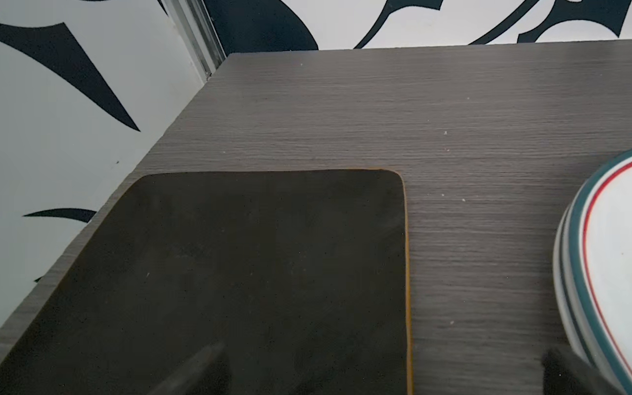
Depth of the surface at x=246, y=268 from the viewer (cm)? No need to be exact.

Looking through the camera, the surface at x=246, y=268 is about 21 centimetres away.

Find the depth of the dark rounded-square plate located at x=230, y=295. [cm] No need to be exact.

The distance between the lens and the dark rounded-square plate located at x=230, y=295 is 20 centimetres.

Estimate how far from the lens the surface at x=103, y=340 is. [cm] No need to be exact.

The distance from the camera to the surface at x=103, y=340 is 20 centimetres.

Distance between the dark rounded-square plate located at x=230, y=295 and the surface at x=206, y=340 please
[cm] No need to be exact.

From the dark rounded-square plate located at x=230, y=295 to the surface at x=206, y=340 it is 2 centimetres.

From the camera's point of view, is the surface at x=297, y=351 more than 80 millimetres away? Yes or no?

Yes

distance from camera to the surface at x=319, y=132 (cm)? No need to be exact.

Looking through the camera, the surface at x=319, y=132 is about 31 centimetres away.

